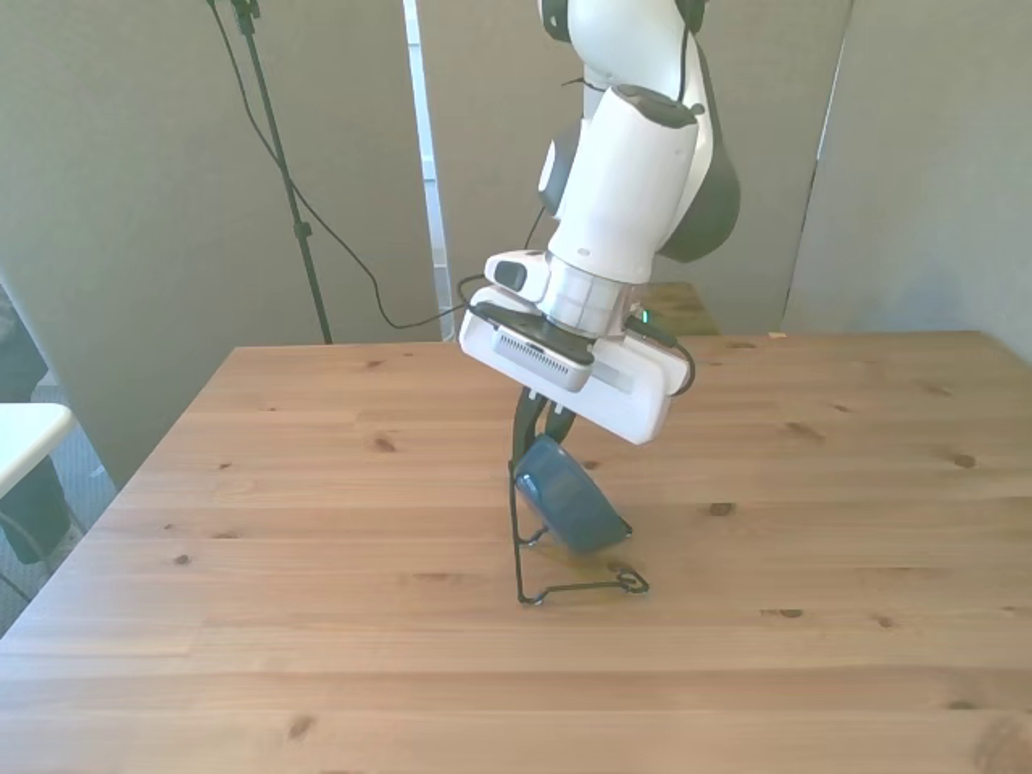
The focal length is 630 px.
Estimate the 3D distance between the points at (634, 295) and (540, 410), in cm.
14.5
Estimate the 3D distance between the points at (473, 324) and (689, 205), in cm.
21.5
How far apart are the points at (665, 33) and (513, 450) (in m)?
0.433
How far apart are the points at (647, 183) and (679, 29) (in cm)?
27.9
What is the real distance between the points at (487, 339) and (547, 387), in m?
0.071
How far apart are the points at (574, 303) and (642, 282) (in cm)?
6.1
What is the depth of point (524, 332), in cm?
55.7
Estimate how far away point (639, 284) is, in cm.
50.3
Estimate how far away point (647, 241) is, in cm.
47.8
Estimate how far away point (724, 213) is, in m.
0.548
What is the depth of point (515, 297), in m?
0.539
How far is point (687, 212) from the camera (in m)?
0.546
